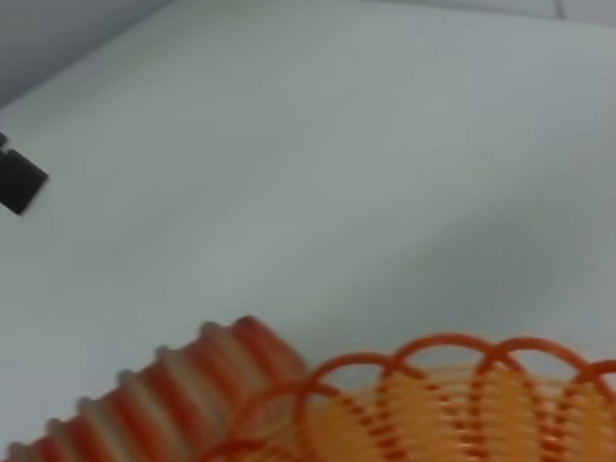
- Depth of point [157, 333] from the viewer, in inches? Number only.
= 23.7
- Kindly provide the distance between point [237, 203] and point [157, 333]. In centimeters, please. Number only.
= 11.8
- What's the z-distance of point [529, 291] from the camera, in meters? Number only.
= 0.516
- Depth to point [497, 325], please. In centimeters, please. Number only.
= 50.4
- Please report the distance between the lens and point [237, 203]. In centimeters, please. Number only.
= 69.2
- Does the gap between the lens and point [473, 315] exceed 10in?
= yes
